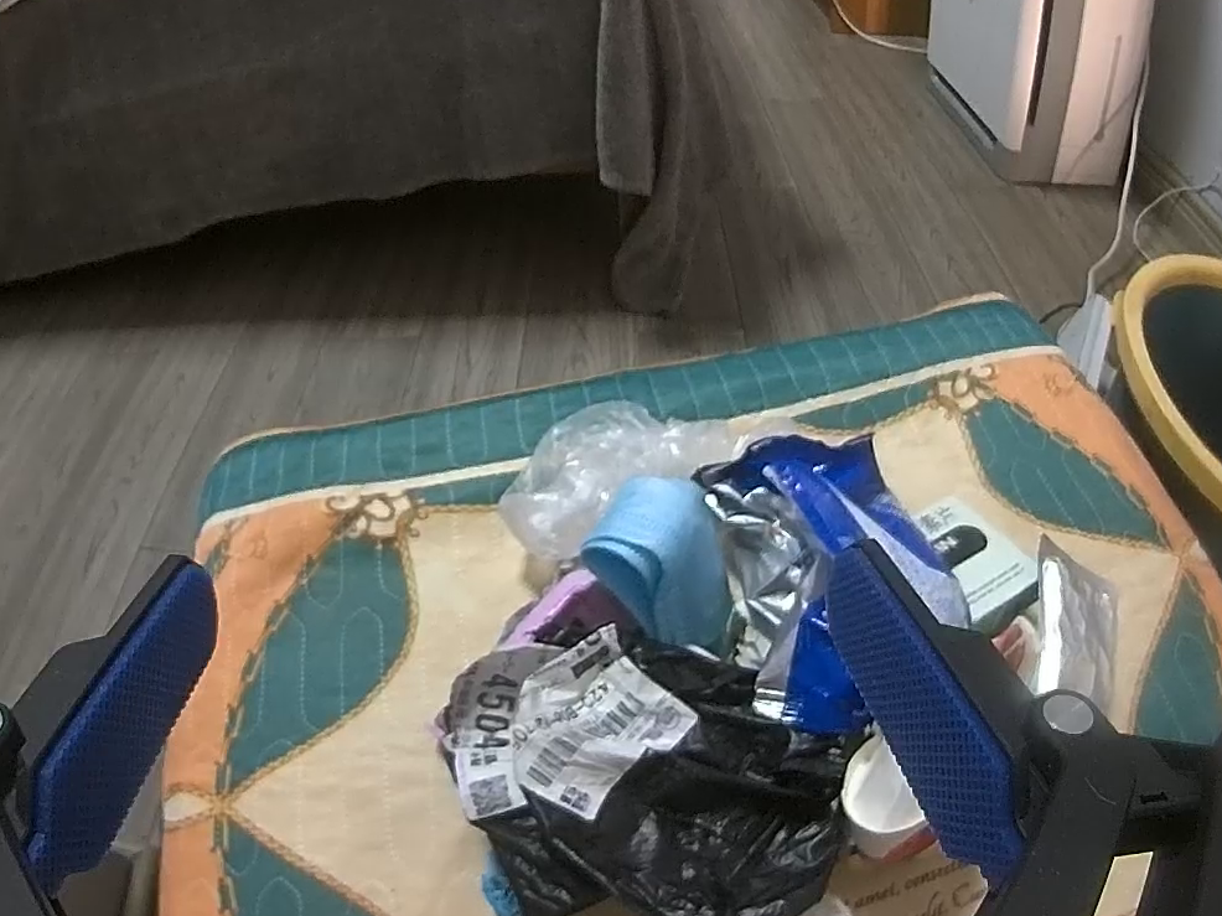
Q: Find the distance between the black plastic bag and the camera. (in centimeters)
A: 20.3 centimeters
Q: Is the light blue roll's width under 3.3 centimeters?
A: No
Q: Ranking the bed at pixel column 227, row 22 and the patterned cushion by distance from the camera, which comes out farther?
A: The bed
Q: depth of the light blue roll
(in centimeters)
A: 27.7 centimeters
